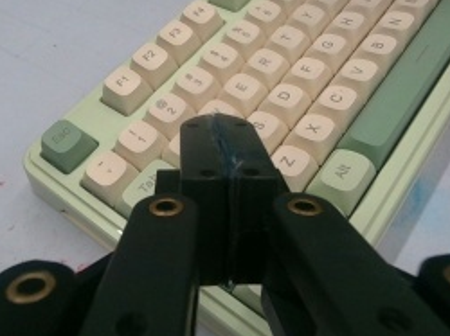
Measure the width of the Ctrl key near (x=69, y=144) from the image.
=> 2.0 centimetres
